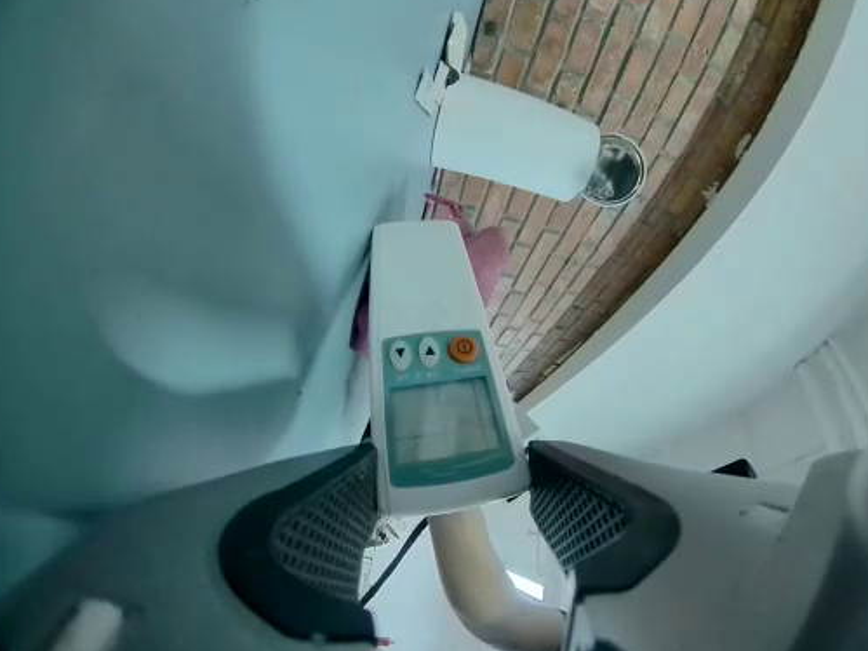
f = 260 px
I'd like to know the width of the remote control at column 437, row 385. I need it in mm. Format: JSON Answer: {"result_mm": 51}
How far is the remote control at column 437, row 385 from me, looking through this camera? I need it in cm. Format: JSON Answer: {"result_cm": 10.0}
